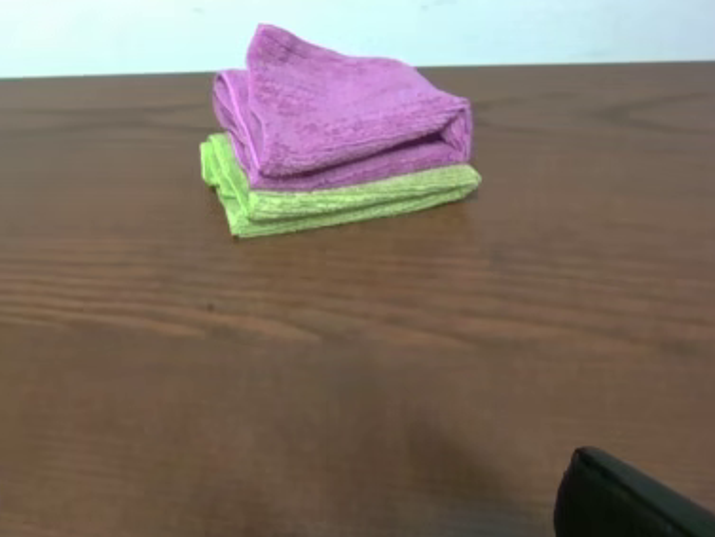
need to line the fingers up with the purple terry cloth located at (338, 122), which way, left or right?

Right

i need the depth for the purple terry cloth located at (338, 122)

36.8 centimetres

How much reach is still needed along the approach axis to get level with the lime yellow-green terry cloth located at (268, 211)?

27.4 centimetres

